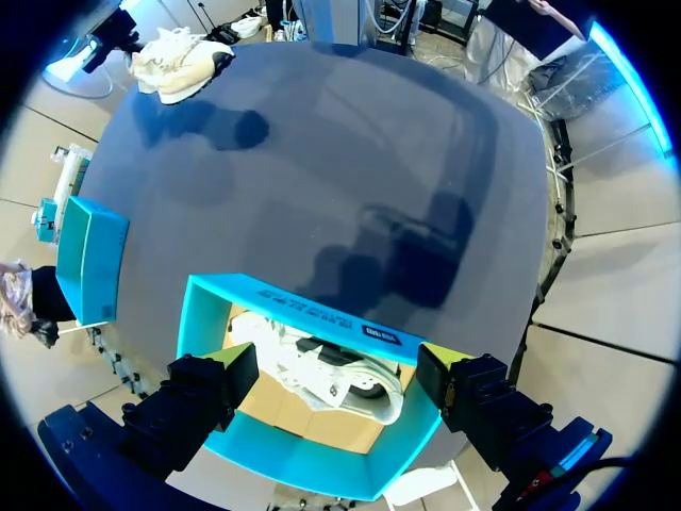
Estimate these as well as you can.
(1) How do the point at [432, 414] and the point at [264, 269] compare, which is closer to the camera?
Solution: The point at [432, 414]
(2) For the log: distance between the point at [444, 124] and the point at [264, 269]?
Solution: 47.0 cm
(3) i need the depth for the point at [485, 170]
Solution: 37.0 cm
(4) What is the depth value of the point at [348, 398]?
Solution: 29.3 cm
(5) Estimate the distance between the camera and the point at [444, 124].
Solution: 37.8 cm
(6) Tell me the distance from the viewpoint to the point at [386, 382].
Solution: 27.7 cm
